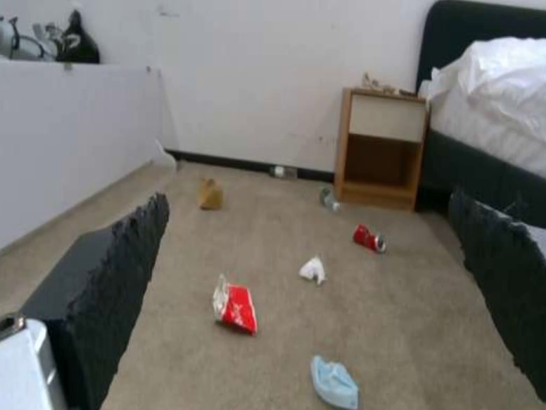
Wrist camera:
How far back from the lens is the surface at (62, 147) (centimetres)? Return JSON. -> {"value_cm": 122.6}
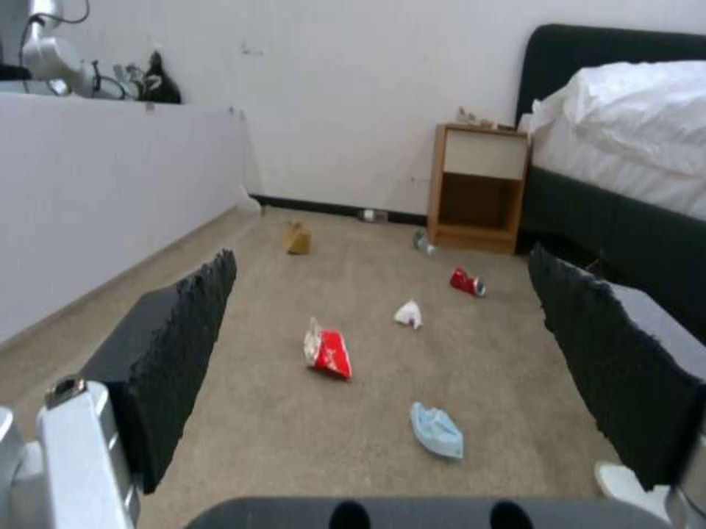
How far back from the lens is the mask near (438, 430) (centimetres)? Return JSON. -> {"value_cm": 64.2}
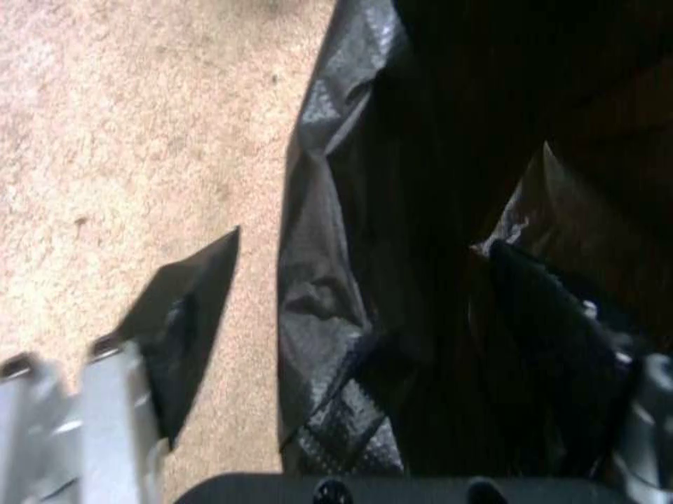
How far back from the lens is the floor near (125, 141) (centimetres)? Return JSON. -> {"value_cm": 32.6}
